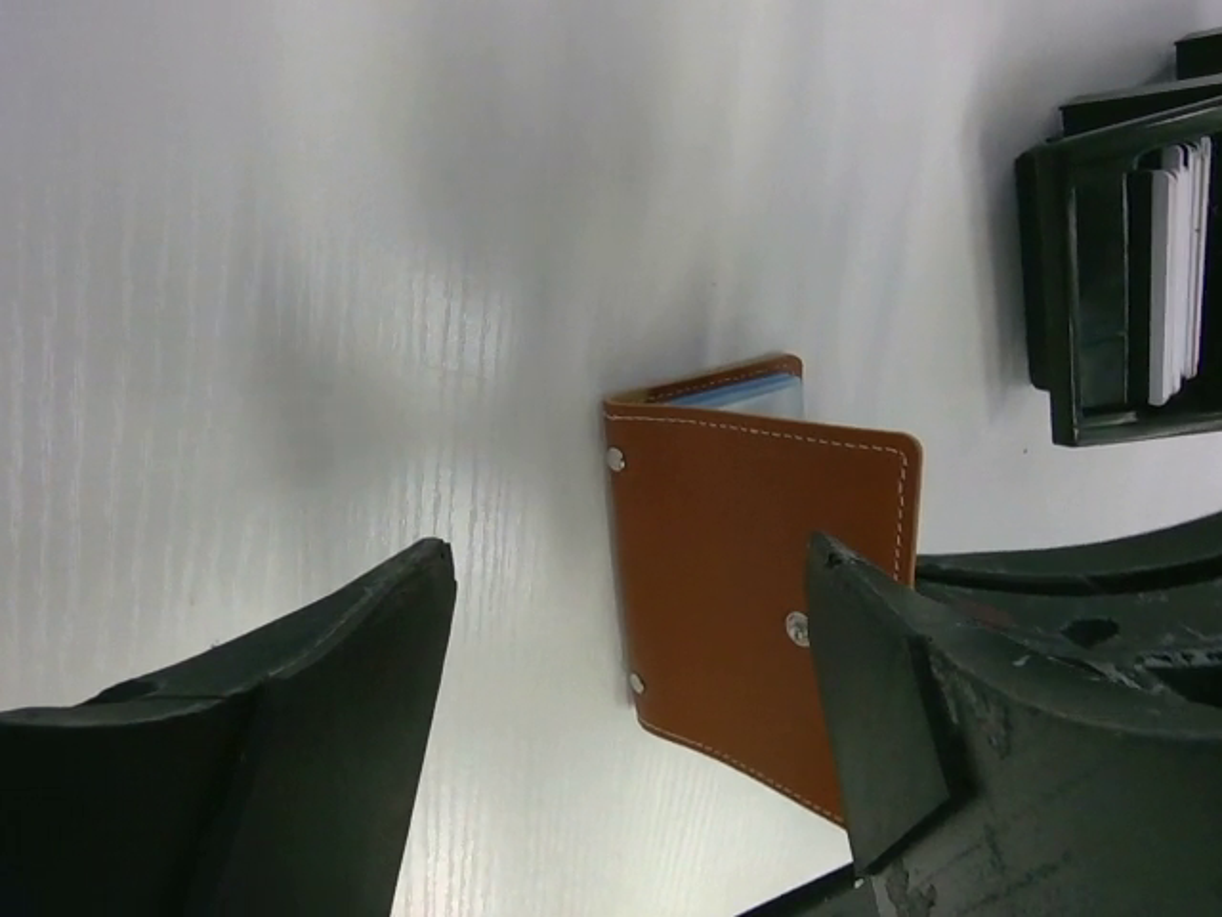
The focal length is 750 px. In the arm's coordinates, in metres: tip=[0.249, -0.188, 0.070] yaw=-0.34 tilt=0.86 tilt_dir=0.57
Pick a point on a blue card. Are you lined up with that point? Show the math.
Blue card: pixel (760, 394)
Going straight down, the gripper lands at: (502, 492)
Gap right in the picture ≈ 0.080 m
Gap up in the picture ≈ 0.020 m
Picture right, in the arm's axes = (cos(yaw), sin(yaw)) = (cos(-0.34), sin(-0.34)) = (0.943, -0.333)
Picture up, in the arm's axes = (-sin(yaw), cos(yaw)) = (0.333, 0.943)
Move = gap right × picture right + gap up × picture up = 0.080 × (0.943, -0.333) + 0.020 × (0.333, 0.943) = (0.082, -0.008) m
New position = tip + move = (0.249, -0.188) + (0.082, -0.008) = (0.331, -0.196) m
Length of the move = √(0.082² + (-0.008)²) = 0.082 m
Lined up (within 0.02 m)? 0.082 ≥ 0.02, so no
